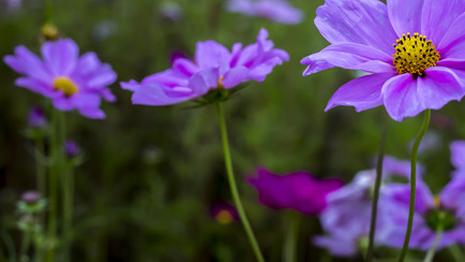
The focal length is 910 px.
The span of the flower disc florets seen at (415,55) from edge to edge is 1.5 centimetres.
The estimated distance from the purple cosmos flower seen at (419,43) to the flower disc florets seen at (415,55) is 0.5 centimetres.
